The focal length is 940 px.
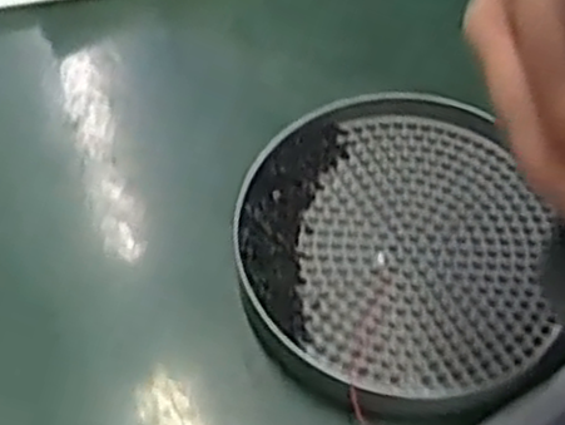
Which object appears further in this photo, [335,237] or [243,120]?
[243,120]

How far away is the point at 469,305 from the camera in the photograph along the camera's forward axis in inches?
12.07

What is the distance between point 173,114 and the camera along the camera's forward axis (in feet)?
1.155

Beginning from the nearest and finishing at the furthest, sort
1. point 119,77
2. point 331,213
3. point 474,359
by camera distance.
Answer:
1. point 474,359
2. point 331,213
3. point 119,77

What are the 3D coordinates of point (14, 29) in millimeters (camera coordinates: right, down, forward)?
(-102, -70, 374)

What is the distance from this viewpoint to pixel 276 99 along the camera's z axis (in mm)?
357

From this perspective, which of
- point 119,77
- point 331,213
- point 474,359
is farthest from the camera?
point 119,77

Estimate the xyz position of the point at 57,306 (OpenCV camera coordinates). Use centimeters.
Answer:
(-7.8, 3.3, 33.2)

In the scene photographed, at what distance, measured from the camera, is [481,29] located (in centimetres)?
19.0

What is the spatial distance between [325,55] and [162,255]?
0.102m

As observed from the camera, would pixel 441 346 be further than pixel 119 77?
No

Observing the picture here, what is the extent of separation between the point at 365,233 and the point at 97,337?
100mm

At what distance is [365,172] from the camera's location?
1.099 ft

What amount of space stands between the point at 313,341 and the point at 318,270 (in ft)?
0.086

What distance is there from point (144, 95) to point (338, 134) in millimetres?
73

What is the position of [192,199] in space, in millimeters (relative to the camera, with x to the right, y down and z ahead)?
(-32, -4, 345)

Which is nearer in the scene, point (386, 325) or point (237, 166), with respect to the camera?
point (386, 325)

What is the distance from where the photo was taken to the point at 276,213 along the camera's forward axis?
319 mm

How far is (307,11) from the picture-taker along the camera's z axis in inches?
15.31

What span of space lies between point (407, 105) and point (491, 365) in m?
0.101

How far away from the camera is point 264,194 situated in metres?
0.322

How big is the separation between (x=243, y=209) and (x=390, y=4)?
5.05 inches

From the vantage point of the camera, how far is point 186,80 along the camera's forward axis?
35.9 centimetres
